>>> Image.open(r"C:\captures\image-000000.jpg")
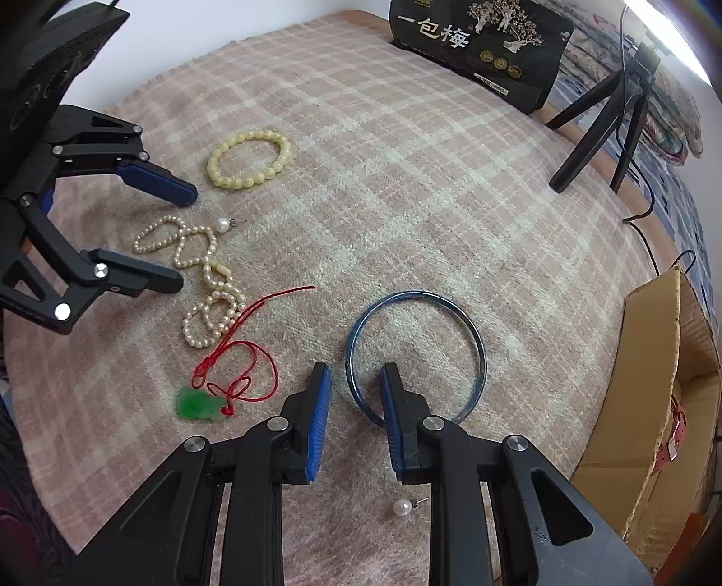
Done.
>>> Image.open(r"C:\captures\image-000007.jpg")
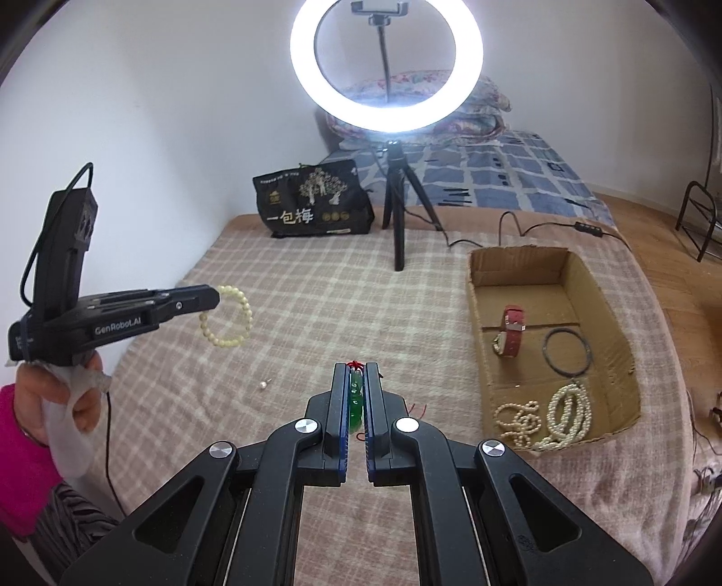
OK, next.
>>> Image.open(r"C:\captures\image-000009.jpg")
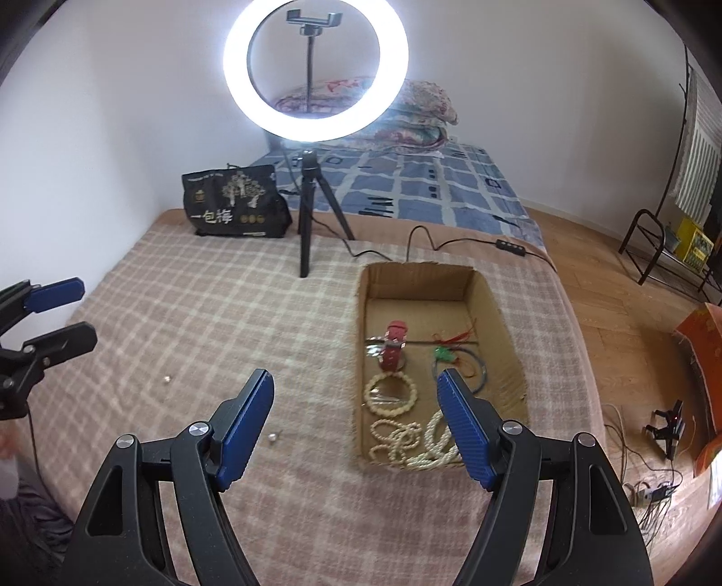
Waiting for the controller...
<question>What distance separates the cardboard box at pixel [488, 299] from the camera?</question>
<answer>~0.332 meters</answer>
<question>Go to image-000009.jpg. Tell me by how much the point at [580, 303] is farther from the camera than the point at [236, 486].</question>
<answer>~0.639 meters</answer>
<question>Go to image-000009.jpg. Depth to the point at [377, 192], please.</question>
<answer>~0.721 meters</answer>
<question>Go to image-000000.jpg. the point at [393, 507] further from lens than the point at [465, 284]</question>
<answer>no</answer>
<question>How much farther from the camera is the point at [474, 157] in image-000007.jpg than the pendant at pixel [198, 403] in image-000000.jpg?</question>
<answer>0.700 meters</answer>
